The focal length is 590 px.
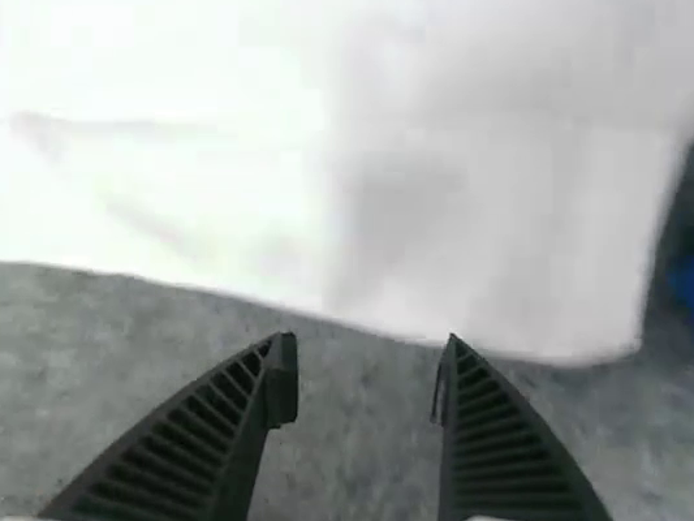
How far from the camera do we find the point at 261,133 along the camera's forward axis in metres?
0.142

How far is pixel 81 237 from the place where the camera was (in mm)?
158

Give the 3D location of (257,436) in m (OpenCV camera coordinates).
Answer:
(-0.017, 0.034, 0.112)

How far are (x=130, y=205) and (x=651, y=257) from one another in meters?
0.135

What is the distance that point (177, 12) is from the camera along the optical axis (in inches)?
5.15

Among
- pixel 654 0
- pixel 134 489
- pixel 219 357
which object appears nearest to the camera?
pixel 134 489

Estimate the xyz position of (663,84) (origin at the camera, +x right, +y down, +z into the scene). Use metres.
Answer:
(0.071, -0.040, 0.133)

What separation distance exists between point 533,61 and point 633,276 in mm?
64

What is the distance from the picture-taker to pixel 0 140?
146 millimetres

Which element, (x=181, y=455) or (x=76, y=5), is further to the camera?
(x=76, y=5)

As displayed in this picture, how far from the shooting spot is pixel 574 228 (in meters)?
0.150

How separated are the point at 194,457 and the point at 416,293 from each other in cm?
8.3

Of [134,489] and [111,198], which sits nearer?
[134,489]

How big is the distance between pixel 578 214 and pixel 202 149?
95 millimetres

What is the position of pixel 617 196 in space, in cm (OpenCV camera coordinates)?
(6.6, -1.6, 14.6)

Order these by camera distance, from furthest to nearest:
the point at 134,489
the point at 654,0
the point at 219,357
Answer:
the point at 219,357
the point at 654,0
the point at 134,489

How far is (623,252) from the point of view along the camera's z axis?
6.02 inches

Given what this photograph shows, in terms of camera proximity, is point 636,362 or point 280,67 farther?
point 636,362

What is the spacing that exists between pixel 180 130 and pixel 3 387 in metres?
0.108

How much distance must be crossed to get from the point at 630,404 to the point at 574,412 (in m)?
0.016

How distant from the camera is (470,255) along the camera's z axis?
0.155m

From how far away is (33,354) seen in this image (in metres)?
0.178

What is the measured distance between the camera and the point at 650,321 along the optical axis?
0.163 m
